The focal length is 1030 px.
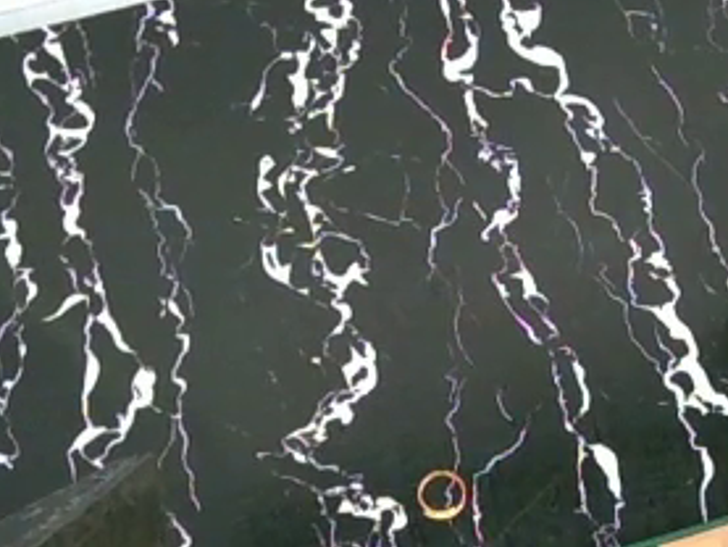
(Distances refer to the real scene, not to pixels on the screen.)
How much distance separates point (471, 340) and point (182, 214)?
16.9cm

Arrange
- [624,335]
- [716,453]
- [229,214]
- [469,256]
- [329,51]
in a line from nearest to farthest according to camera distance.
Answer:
1. [716,453]
2. [624,335]
3. [469,256]
4. [229,214]
5. [329,51]

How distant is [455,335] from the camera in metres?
0.493

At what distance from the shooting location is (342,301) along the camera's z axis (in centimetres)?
51.3

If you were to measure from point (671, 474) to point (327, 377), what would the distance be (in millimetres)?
168

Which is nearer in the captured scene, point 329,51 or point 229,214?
point 229,214

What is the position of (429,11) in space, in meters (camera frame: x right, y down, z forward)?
(0.038, -0.147, 0.591)

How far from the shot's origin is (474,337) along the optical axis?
49.2 cm

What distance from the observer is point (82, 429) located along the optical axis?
1.647 ft

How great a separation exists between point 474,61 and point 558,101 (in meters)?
0.053

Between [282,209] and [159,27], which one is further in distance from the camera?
[159,27]

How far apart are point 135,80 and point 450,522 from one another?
0.311 meters

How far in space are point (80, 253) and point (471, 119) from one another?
0.216m

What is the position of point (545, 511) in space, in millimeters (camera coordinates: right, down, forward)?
(81, 106, 446)

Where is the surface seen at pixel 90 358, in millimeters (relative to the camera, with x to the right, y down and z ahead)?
(-133, 43, 520)

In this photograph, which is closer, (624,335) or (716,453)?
(716,453)

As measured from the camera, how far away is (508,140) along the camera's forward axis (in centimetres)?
54.2

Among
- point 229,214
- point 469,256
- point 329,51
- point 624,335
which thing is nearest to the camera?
point 624,335

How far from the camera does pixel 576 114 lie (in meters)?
0.543

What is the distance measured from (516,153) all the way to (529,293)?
0.082 metres

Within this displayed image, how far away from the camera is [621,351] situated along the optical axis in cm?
47.5

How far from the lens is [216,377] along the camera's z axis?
1.654 ft

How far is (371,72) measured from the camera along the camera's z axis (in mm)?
577
